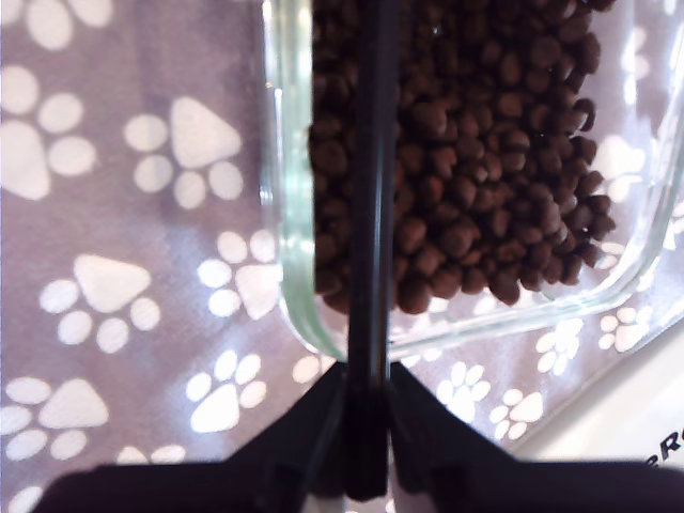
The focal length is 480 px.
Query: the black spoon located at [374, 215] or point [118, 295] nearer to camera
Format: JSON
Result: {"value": "black spoon located at [374, 215]"}
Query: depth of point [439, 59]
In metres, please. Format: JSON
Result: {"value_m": 0.135}
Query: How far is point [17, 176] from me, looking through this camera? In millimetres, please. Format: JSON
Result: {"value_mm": 127}
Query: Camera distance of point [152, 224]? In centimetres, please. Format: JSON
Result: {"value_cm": 14.5}
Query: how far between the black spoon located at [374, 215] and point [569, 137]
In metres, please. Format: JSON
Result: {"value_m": 0.078}
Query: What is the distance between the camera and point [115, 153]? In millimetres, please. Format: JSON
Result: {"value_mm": 135}
